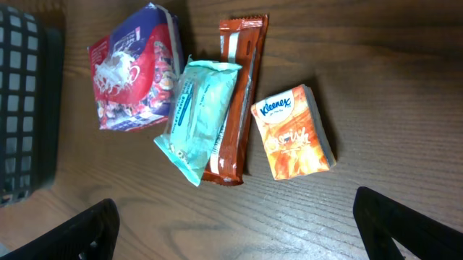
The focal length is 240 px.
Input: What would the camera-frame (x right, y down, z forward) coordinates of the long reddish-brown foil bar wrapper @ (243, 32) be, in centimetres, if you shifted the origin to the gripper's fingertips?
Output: (1.4, -13.3, 14.2)
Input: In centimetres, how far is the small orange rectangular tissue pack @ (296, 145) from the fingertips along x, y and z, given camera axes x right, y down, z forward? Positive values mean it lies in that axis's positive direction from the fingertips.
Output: (5.6, -2.1, 10.0)
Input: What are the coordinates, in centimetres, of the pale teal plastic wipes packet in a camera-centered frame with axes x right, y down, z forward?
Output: (-2.3, -3.9, 22.3)
